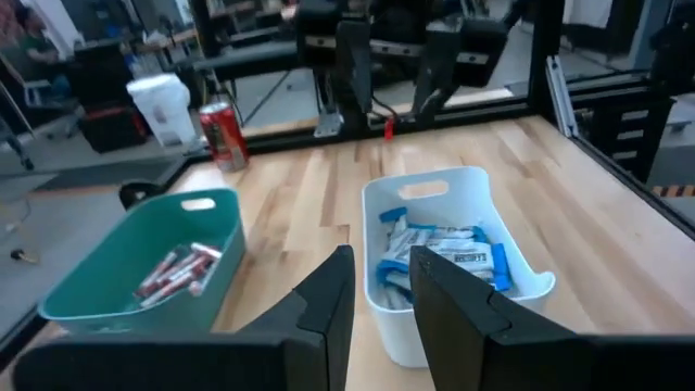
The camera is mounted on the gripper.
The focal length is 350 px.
Question: Estimate the actual length of the red soda can seen at column 225, row 141. Reply in plain English.
Answer: It measures roughly 13.0 cm.

Question: the red soda can seen at column 225, row 141, width
Reply in plain English.
Answer: About 6.2 cm across.

Question: How far is it from the teal bin seen at column 90, row 303 over to the red soda can seen at column 225, row 141? Reply in plain English.
Answer: 36.6 cm

